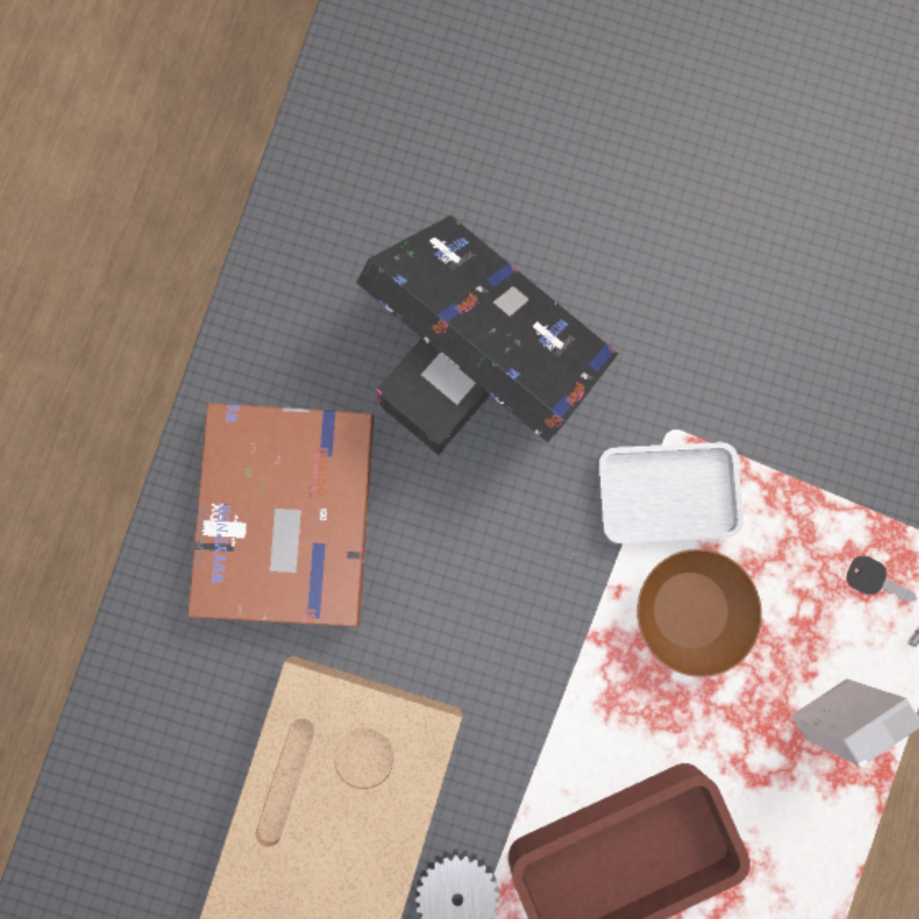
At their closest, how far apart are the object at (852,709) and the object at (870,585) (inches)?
2.2

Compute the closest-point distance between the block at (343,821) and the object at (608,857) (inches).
2.2

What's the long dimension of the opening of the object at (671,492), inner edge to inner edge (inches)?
3.3

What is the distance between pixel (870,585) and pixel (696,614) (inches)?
4.7

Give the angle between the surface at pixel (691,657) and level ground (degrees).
45

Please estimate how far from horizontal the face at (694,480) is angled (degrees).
0

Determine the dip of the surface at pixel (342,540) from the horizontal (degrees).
0

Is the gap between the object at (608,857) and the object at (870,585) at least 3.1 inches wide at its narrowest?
yes

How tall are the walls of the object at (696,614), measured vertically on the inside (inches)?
0.7

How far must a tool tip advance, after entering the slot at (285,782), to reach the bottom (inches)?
0.3

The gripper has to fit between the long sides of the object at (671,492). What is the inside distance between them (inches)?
2.2

